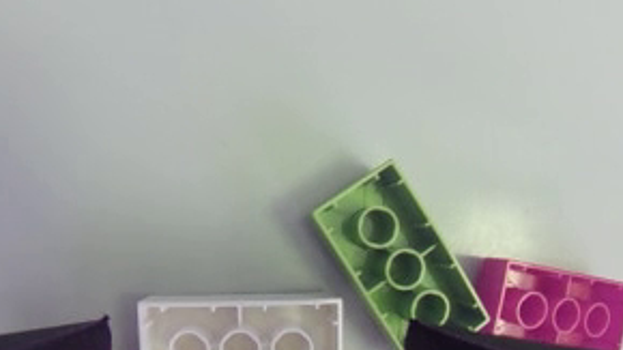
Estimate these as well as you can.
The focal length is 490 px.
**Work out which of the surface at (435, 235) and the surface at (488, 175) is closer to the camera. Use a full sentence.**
For the surface at (435, 235) versus the surface at (488, 175), closer to the camera is the surface at (435, 235).

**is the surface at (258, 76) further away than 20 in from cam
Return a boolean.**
False

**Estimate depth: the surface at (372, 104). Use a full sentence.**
The range from the camera to the surface at (372, 104) is 7 in.

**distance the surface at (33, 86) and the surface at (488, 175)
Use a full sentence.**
The surface at (488, 175) lies at a distance from the surface at (33, 86) of about 7 in.

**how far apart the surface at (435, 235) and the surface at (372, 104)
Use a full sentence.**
The 3D distance between the surface at (435, 235) and the surface at (372, 104) comes to 2 in.

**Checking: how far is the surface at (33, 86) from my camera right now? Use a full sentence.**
The surface at (33, 86) appears at a camera distance of 7 in.

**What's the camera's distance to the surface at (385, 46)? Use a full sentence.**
The surface at (385, 46) sits 7 in from the camera.

